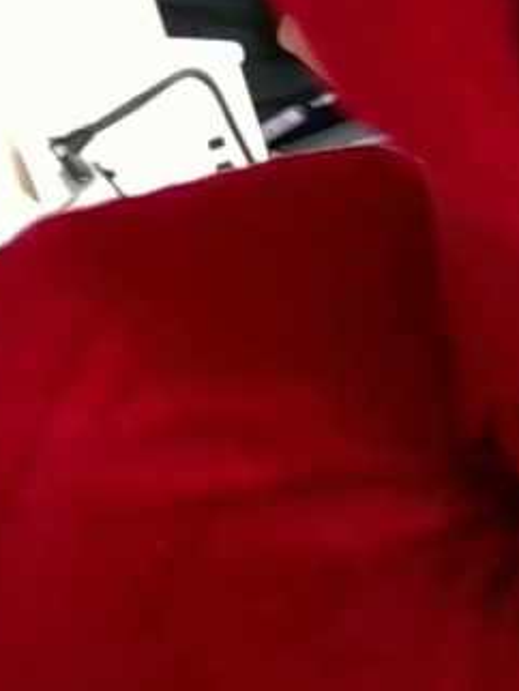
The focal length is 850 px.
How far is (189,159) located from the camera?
0.867 m

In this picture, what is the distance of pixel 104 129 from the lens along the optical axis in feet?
2.448

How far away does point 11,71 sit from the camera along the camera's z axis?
0.675m

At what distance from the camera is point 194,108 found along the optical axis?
2.732ft

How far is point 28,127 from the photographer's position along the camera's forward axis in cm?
62.4

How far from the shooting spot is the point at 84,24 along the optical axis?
80.3cm

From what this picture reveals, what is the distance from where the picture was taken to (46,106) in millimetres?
634

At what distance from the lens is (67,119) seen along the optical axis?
2.215 ft

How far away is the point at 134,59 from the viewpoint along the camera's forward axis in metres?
0.661
